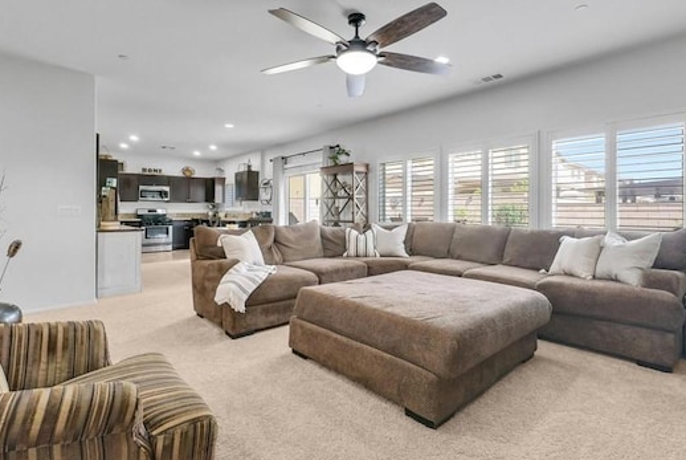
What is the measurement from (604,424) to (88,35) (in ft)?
15.2

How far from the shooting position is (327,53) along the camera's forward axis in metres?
3.40

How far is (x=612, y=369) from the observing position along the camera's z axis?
8.31ft

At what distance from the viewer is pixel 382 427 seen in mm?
1902

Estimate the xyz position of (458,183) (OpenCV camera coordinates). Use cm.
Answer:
(159, -64, 482)

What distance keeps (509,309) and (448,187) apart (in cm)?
296

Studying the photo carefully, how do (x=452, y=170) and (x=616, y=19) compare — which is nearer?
(x=616, y=19)

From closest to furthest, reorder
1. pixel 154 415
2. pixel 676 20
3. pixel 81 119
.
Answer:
pixel 154 415, pixel 676 20, pixel 81 119

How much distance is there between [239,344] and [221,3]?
265cm

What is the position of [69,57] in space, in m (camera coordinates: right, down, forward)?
(-2.74, -1.74, 3.63)

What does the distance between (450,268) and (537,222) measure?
122cm

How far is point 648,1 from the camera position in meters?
2.43

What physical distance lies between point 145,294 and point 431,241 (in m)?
3.81

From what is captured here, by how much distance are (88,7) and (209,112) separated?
3010mm

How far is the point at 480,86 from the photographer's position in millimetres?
4295

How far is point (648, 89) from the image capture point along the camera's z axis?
3.15 m

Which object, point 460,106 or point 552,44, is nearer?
point 552,44

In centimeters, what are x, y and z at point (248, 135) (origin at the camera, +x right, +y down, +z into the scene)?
(-196, -198, 747)

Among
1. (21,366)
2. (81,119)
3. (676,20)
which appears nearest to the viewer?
(21,366)

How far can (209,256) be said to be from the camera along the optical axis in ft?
12.7

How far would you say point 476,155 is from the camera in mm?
4599

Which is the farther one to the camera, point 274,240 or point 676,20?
point 274,240

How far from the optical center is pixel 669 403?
2.07 m
